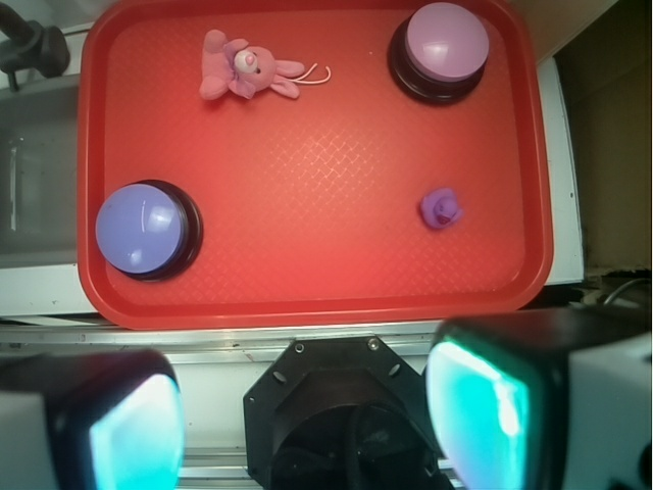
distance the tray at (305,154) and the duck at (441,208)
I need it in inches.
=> 5.3in
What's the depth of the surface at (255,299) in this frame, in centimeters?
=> 31.3cm
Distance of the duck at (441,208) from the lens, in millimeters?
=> 302mm
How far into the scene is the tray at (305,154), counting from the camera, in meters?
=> 0.321m
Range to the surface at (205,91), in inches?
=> 12.1in
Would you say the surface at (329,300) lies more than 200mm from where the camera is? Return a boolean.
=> True
